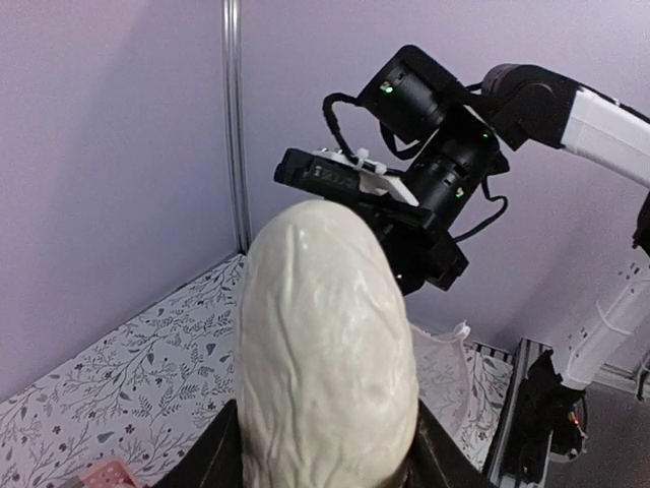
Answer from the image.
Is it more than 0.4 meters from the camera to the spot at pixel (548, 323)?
Yes.
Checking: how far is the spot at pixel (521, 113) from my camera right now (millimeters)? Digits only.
214
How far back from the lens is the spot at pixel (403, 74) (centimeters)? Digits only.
24.1
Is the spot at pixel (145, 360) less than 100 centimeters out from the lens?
Yes.
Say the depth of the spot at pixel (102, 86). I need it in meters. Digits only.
0.487
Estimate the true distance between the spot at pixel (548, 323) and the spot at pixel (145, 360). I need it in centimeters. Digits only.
78.1
